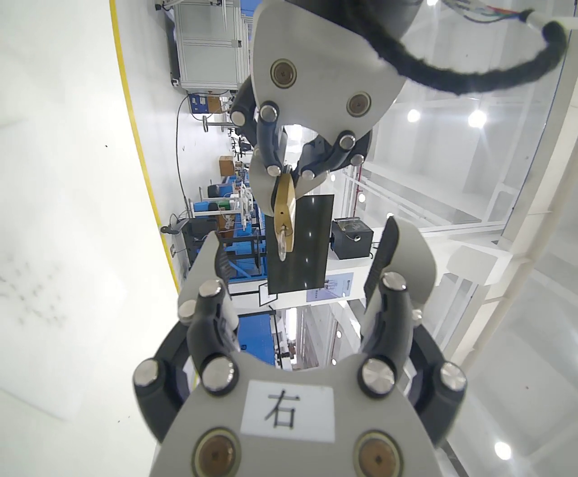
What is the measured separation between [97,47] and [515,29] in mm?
4306

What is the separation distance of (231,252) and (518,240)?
3.660 meters

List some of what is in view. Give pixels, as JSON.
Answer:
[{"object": "lock", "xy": [285, 203]}]

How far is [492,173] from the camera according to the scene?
9.962 feet

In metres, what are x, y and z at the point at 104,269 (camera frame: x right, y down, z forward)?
(-0.315, 0.070, 0.331)

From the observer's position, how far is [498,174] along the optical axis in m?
2.972

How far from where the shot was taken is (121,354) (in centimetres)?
35.4

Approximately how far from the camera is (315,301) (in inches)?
145.18

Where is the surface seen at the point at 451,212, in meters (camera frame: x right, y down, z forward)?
(2.744, -0.256, 3.805)

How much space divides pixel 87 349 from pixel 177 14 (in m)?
3.467

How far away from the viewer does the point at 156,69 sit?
210.2 cm

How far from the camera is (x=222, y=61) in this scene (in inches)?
101.57

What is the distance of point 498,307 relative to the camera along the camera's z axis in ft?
10.600

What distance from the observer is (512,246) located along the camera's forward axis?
2577 millimetres

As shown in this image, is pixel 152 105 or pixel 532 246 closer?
pixel 152 105

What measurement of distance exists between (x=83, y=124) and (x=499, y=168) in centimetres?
417.6

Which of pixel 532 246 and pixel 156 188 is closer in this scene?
pixel 156 188

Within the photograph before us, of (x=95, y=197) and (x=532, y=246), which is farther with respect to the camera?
(x=532, y=246)
